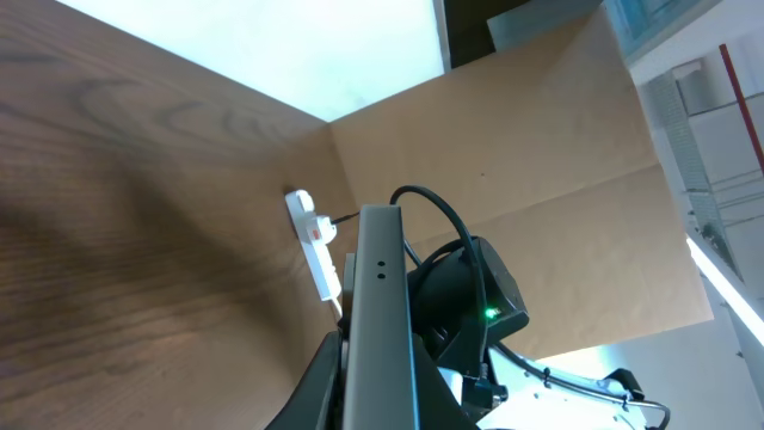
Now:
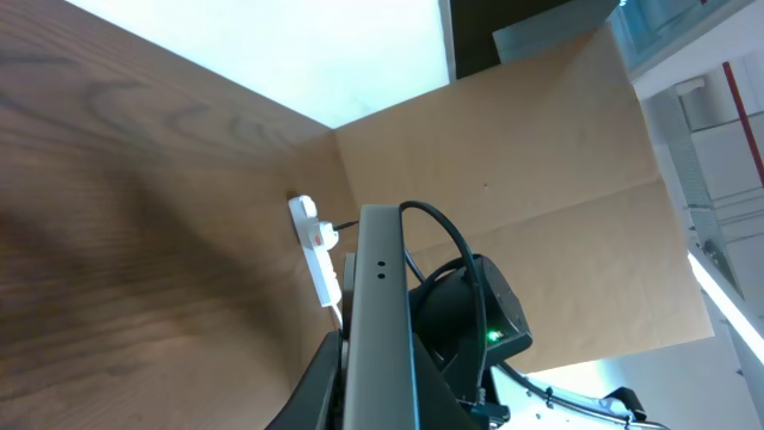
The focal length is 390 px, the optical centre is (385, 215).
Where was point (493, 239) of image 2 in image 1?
[492, 229]
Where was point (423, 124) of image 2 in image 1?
[419, 115]
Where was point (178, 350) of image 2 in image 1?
[179, 347]
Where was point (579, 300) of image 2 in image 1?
[579, 287]
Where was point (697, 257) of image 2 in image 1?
[696, 241]
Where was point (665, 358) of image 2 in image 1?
[666, 343]
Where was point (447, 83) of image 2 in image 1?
[441, 72]
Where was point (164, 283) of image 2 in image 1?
[162, 281]
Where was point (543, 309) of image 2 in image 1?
[543, 297]
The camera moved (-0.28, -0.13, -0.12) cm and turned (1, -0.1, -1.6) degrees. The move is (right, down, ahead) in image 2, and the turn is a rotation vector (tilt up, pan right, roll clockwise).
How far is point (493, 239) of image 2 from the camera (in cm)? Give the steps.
Match in image 1: (492, 229)
Lens distortion: small
Corrected for the turn = (492, 229) rotated by (-1, 0.1, 1.6) degrees = (492, 239)
Disparity in x = 492 - 493 = -1 px, too small to triangulate
Estimated depth: about 104.7 cm
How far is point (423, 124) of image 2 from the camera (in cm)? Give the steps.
Match in image 1: (419, 115)
Lens distortion: small
Corrected for the turn = (419, 115) rotated by (-1, 0.1, 1.6) degrees = (422, 123)
Disparity in x = 422 - 423 = -1 px, too small to triangulate
Estimated depth: about 107.9 cm
